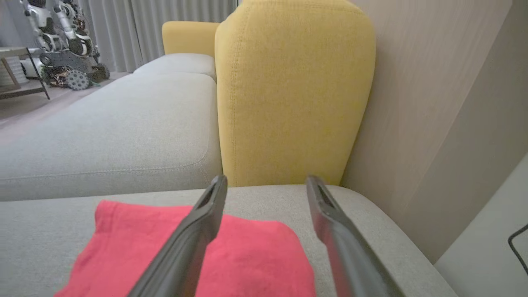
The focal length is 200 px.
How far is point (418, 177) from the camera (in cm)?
34.6
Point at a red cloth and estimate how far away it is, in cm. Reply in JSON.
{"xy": [255, 266], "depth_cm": 16.3}
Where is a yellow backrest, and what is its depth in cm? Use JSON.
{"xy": [295, 44], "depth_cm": 33.7}
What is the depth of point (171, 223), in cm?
18.8
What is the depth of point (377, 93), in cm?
40.6
